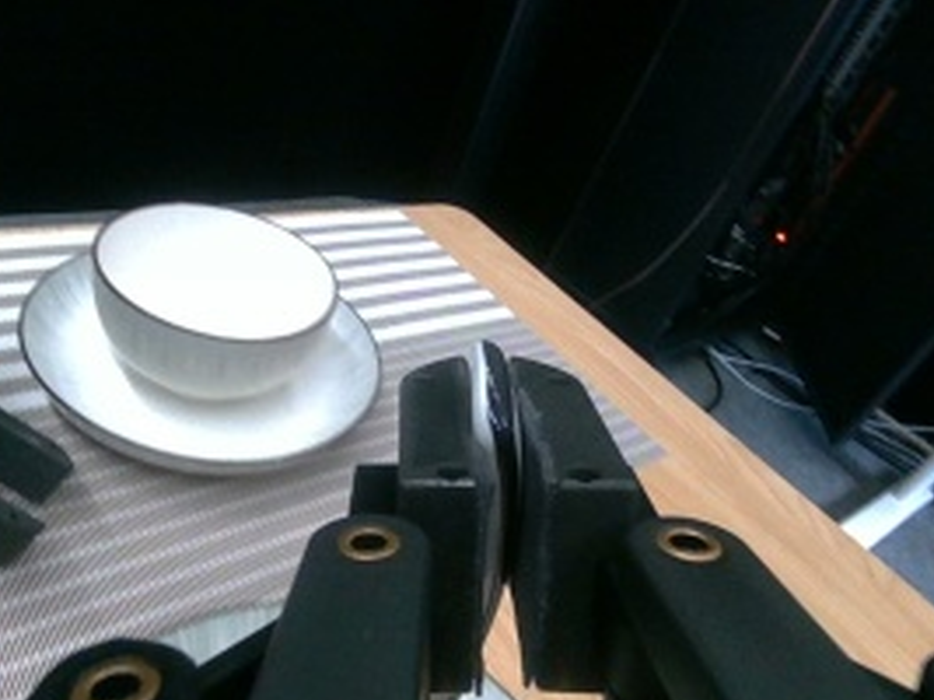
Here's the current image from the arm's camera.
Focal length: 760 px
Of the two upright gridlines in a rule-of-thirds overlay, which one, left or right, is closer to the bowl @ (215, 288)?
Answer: left
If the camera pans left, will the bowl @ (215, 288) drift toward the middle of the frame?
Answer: yes
